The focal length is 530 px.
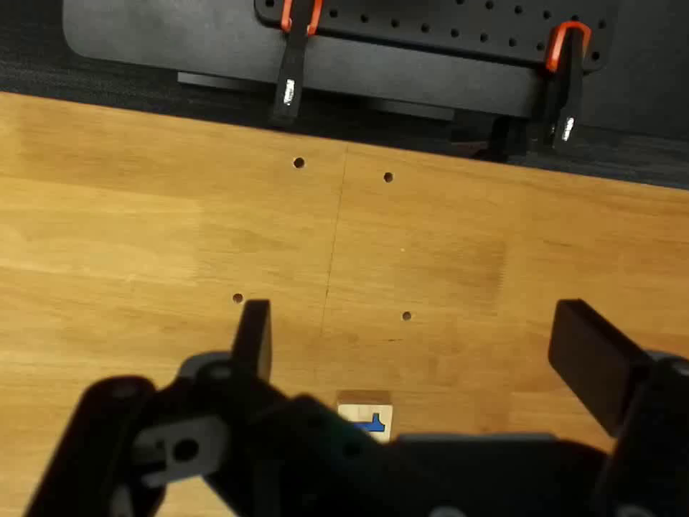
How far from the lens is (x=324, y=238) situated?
0.49 metres

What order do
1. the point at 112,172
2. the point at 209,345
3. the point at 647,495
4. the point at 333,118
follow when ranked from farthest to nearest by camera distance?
the point at 333,118, the point at 209,345, the point at 112,172, the point at 647,495

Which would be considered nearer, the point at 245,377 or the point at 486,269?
the point at 245,377

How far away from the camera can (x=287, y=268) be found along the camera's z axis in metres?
0.49

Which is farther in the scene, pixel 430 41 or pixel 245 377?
pixel 430 41

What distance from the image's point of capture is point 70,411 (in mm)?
482

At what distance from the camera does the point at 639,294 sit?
1.793 ft

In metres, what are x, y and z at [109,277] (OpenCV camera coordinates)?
(-0.212, 0.017, 0.465)

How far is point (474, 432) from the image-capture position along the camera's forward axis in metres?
0.54

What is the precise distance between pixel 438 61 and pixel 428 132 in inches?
26.35

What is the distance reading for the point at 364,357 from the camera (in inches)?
20.20

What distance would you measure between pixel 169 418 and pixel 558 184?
0.49 m

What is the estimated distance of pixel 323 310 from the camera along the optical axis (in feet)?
1.64

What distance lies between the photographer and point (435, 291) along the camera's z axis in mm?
513

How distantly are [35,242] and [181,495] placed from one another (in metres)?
0.27

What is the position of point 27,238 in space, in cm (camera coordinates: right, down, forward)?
(-27.7, -1.8, 44.9)

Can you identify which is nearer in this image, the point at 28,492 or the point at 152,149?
the point at 152,149

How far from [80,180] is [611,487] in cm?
46.9

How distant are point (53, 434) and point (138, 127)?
0.975 ft

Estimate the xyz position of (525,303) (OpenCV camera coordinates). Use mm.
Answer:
(178, 44, 529)

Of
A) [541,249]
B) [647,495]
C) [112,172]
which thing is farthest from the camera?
[541,249]

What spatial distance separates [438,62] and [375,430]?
1.189ft

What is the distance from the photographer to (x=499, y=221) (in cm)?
51.2
